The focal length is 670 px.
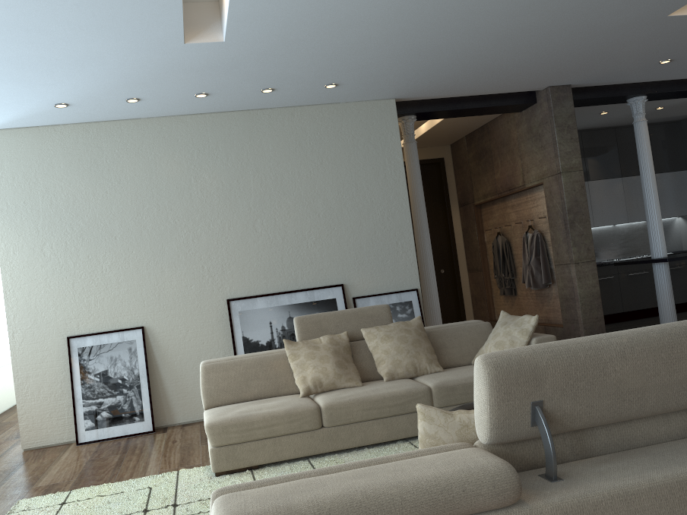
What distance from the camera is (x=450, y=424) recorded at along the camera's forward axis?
2.01 m

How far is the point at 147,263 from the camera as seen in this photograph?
6461mm

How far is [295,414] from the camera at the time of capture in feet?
14.7

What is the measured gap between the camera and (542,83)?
732cm

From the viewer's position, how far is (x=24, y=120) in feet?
19.9

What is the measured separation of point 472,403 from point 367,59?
3105 mm

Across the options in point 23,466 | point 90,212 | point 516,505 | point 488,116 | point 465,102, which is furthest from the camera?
point 488,116

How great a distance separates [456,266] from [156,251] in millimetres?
5152

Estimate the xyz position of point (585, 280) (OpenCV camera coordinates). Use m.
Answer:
(2.65, 0.25, 7.46)

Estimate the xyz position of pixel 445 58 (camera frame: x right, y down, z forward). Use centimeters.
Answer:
(90, -175, 598)

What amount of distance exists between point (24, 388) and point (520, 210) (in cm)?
607

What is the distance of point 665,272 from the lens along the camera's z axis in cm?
815

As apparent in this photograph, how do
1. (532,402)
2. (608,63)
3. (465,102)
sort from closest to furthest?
1. (532,402)
2. (608,63)
3. (465,102)

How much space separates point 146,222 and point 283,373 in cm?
237

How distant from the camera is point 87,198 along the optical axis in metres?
6.38

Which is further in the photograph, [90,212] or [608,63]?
[608,63]

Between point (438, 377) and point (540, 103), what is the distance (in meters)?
4.11

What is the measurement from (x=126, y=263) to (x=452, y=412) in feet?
16.5

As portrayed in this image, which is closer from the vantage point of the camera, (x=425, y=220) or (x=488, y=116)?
(x=425, y=220)

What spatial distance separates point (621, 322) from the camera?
1009 centimetres

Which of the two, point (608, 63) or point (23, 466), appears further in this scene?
point (608, 63)

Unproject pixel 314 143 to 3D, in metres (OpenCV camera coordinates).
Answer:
(-0.30, -1.17, 6.89)

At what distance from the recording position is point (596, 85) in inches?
306
